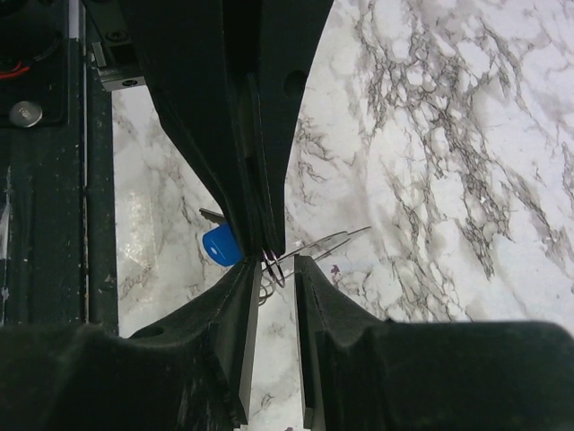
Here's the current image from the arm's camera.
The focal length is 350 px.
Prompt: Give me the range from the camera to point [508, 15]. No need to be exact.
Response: 49cm

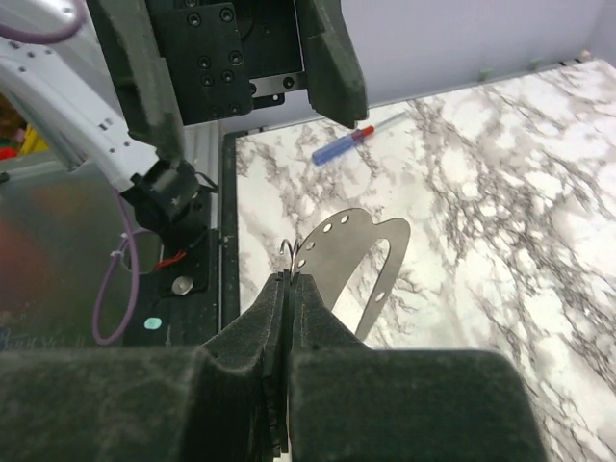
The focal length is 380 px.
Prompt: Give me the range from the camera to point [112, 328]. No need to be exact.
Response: 50cm

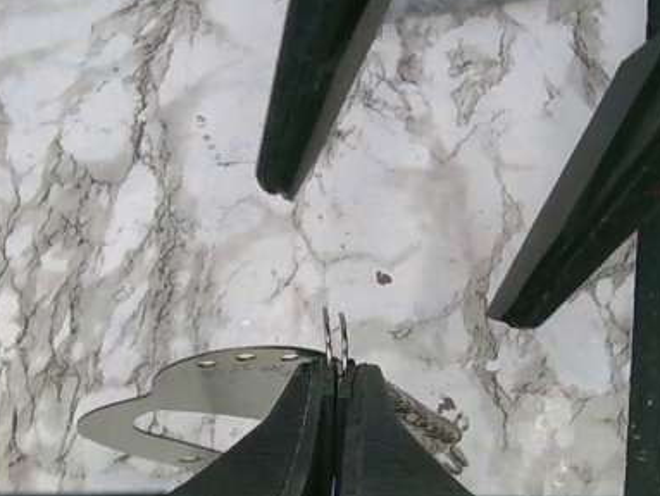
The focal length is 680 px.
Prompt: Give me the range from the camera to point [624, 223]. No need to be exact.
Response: 11cm

